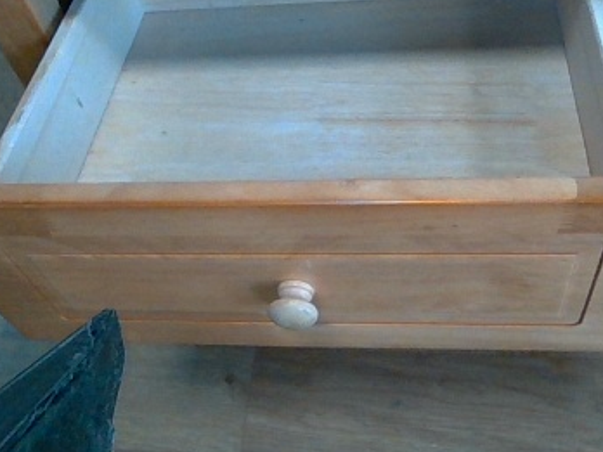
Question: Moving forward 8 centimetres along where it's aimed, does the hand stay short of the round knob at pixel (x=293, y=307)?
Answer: yes

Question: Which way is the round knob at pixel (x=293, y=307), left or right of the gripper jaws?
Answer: left

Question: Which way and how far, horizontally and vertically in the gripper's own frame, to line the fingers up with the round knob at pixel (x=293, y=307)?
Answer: 3.0 centimetres to the left; 15.4 centimetres down

